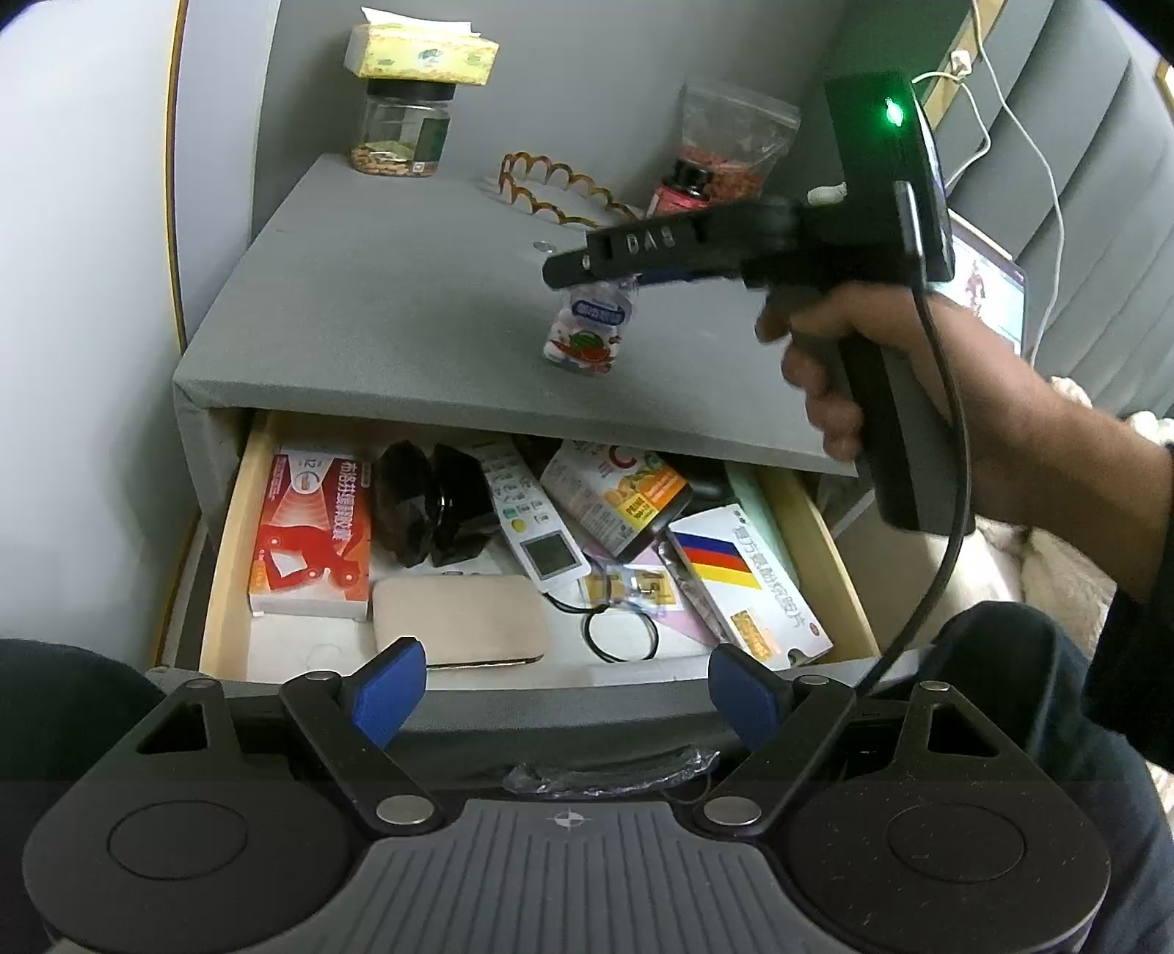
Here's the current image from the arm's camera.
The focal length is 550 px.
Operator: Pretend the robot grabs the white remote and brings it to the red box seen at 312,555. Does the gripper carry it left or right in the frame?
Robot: left
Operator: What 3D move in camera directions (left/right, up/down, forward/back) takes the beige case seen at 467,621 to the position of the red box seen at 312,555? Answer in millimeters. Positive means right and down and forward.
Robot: (-85, -41, -35)
